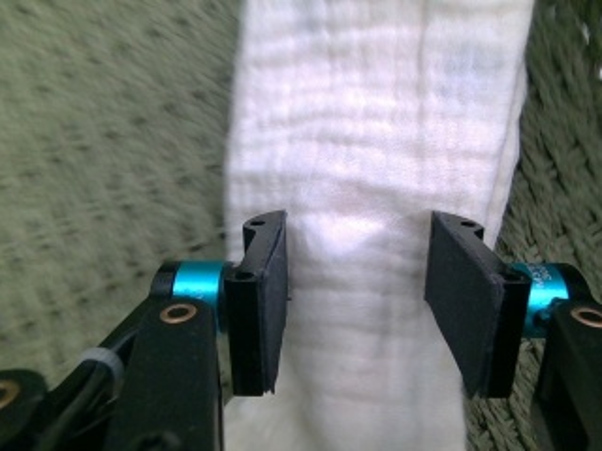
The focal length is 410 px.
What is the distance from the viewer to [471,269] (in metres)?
0.08

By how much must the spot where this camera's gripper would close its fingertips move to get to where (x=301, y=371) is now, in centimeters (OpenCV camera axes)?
(-1.5, 3.4, 0.4)

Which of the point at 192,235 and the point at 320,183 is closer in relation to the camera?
the point at 320,183

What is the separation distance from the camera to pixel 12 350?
0.14 m

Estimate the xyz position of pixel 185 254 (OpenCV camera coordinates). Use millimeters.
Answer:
(-38, 10, 136)

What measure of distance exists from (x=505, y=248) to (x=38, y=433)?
4.93 inches

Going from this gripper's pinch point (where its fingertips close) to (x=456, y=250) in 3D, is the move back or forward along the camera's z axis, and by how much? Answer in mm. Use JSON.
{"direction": "back", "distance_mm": 27}

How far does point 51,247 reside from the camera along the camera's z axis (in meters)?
0.14

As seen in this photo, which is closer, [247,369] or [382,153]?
[247,369]

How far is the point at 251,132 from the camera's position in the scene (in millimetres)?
124

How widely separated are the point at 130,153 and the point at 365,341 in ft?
0.32

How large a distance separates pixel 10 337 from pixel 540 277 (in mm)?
160

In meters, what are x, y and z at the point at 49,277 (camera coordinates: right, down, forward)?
(-0.084, 0.017, 0.140)

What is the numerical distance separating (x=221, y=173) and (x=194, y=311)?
0.231 ft

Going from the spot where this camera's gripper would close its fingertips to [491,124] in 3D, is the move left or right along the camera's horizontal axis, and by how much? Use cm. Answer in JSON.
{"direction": "right", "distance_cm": 3.3}

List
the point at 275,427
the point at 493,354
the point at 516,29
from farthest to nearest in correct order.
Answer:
the point at 275,427 > the point at 516,29 > the point at 493,354

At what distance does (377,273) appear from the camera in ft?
0.35

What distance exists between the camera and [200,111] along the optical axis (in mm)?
135

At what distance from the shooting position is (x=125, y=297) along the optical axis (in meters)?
0.14

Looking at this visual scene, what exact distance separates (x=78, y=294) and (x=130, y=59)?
0.08m

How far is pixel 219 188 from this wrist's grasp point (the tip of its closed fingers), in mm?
51

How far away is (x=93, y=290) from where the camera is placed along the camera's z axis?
0.14 m

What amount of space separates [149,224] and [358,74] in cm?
8.2

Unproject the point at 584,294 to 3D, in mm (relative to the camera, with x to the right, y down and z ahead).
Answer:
(53, 13, 73)

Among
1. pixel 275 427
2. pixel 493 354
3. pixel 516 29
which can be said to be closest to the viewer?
pixel 493 354

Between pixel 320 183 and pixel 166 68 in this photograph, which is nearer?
pixel 320 183

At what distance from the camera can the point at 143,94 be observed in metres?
0.14
